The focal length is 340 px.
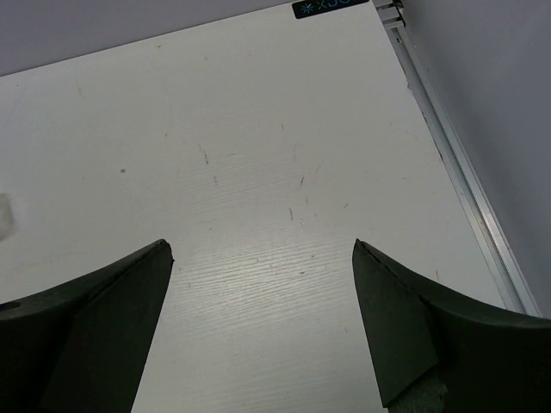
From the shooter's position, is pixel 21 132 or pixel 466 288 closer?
pixel 466 288

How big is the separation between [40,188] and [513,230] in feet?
1.931

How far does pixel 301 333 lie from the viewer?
1.150 ft

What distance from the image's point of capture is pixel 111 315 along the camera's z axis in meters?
0.094

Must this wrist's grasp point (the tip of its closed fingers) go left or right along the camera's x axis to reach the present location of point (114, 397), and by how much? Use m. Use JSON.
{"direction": "left", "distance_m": 0.041}

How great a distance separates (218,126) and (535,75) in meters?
0.346

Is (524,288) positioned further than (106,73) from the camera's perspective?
No

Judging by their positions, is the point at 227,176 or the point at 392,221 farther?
the point at 227,176

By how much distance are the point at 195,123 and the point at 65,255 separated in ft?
0.759

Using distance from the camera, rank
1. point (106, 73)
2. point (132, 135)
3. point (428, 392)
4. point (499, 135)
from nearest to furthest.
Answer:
point (428, 392) < point (499, 135) < point (132, 135) < point (106, 73)

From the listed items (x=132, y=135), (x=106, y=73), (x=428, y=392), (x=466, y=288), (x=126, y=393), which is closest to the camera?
(x=428, y=392)

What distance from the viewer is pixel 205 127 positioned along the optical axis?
44.6cm

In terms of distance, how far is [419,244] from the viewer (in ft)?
1.202

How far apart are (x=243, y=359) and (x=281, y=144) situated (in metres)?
0.253

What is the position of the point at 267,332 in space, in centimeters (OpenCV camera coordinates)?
(-0.9, 12.7, 35.5)

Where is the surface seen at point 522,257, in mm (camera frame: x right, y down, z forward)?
(272, 51, 368)

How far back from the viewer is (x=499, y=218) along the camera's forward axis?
39.4 centimetres

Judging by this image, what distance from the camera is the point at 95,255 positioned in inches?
15.95

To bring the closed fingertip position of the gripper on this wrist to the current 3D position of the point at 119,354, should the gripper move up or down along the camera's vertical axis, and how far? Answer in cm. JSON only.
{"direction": "down", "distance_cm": 2.6}

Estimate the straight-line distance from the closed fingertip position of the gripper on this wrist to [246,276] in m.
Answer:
0.235

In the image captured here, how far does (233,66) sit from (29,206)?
1.088ft

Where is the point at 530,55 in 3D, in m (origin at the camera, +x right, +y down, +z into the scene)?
(0.239, -0.146, 0.312)

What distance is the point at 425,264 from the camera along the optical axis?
1.177 ft

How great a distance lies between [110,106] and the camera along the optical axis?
18.71 inches

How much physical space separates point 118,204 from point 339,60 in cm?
34.9

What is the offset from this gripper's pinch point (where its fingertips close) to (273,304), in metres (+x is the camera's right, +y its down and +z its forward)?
(0.004, 0.083, 0.214)

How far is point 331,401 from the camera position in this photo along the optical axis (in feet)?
1.072
